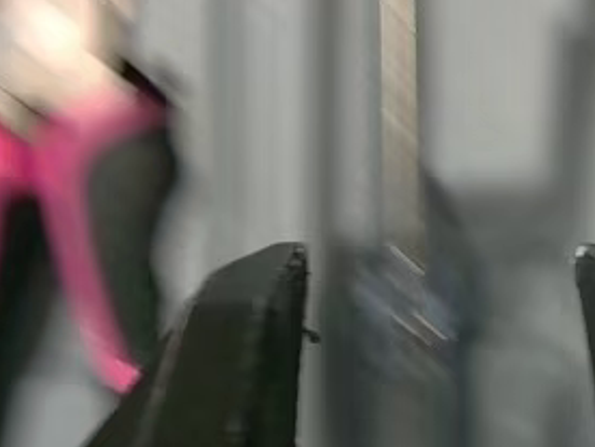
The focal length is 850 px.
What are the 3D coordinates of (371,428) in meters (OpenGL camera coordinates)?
(0.010, -0.028, -0.115)

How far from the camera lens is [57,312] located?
5.86 inches

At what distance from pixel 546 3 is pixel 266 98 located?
0.132 feet

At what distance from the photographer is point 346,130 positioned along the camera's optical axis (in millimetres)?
114

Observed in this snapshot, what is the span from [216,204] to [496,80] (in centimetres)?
4.5

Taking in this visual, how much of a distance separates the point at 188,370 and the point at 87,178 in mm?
66

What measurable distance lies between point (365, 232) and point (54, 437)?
0.235 ft

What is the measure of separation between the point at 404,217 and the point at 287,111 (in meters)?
0.021

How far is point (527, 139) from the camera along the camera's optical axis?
103 mm

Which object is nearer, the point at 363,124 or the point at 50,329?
the point at 363,124

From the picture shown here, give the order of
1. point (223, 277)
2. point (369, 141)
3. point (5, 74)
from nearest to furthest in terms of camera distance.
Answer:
point (223, 277) → point (369, 141) → point (5, 74)

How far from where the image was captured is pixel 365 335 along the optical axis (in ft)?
0.377

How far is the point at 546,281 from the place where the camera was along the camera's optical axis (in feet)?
0.343

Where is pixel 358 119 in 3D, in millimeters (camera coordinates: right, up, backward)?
(8, 14, -114)

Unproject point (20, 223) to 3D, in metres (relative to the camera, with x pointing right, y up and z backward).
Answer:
(-0.042, 0.000, -0.138)

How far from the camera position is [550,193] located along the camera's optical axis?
10.3cm

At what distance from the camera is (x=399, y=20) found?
11.2cm

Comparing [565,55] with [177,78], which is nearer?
[565,55]

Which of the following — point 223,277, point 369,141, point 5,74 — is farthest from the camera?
point 5,74

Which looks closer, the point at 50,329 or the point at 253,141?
the point at 253,141

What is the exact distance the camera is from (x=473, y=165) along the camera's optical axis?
0.351 feet

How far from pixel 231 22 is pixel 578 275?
0.061 m

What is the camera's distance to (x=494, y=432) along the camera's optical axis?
10.8cm
